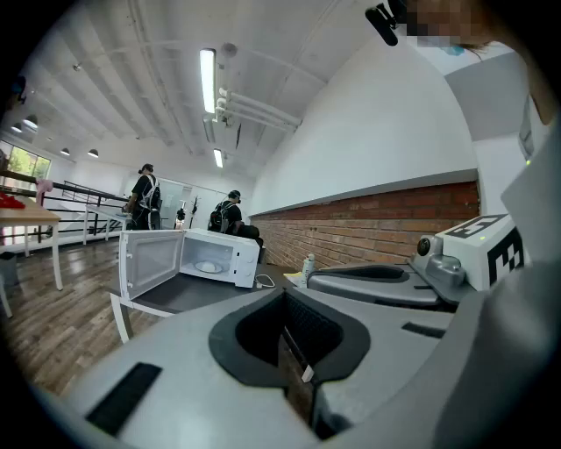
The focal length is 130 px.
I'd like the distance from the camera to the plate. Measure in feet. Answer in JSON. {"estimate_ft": 2.4}
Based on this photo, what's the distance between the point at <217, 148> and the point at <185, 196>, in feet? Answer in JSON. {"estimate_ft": 7.8}
